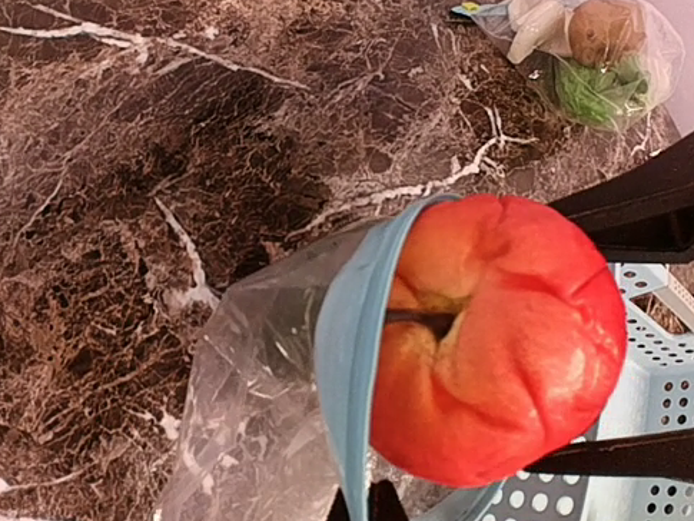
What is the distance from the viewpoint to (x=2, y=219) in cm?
16.9

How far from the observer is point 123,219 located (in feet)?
0.643

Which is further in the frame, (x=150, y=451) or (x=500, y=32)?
(x=500, y=32)

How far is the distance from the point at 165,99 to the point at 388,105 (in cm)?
13.3

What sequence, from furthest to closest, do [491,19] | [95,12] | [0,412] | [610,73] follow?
1. [491,19]
2. [610,73]
3. [95,12]
4. [0,412]

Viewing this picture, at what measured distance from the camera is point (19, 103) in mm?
179

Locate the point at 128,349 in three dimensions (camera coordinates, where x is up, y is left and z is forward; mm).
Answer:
(-37, 90, 186)

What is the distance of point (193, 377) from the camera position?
19.7cm

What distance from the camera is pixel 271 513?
0.193m

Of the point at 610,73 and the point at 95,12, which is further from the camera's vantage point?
the point at 610,73

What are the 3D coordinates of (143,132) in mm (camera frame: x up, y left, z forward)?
(58, 94, 208)

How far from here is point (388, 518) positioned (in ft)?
0.250

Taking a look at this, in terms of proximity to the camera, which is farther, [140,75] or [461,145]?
[461,145]

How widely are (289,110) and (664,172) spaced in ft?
0.638

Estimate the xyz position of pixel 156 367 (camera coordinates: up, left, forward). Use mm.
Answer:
(-44, 79, 190)

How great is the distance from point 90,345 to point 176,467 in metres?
0.061

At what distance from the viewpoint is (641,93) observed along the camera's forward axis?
28.7 centimetres

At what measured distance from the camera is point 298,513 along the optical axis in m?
0.195

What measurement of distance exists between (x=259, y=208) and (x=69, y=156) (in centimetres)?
9.2

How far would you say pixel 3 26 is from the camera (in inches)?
7.04

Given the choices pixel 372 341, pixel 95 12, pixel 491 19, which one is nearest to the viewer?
pixel 372 341

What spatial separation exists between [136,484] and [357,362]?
148mm

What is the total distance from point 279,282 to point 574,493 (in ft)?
0.533
